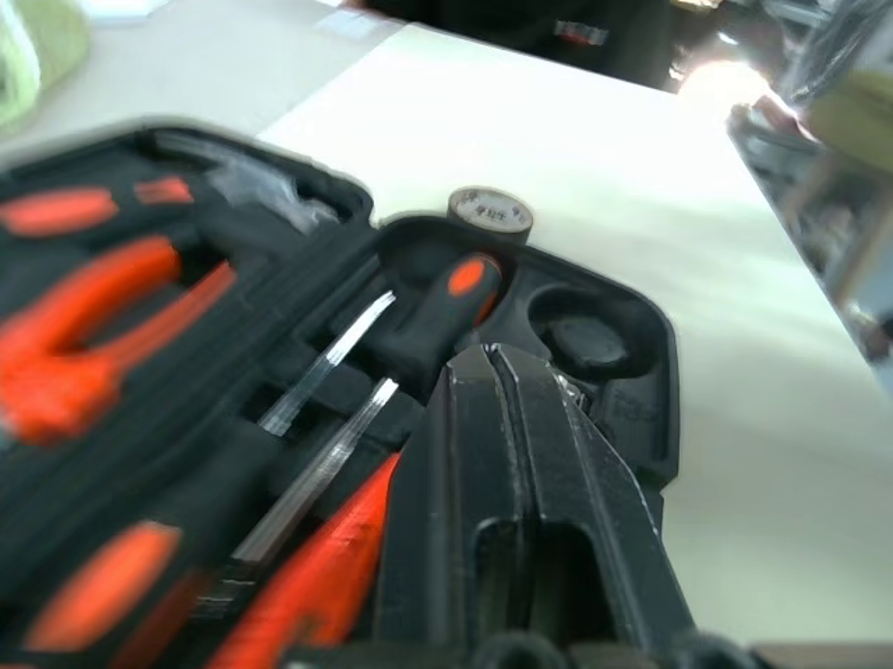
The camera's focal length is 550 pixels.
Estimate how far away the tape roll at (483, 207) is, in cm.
29.7
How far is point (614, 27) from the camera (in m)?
0.758
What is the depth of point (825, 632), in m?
0.169
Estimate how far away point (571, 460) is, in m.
0.063
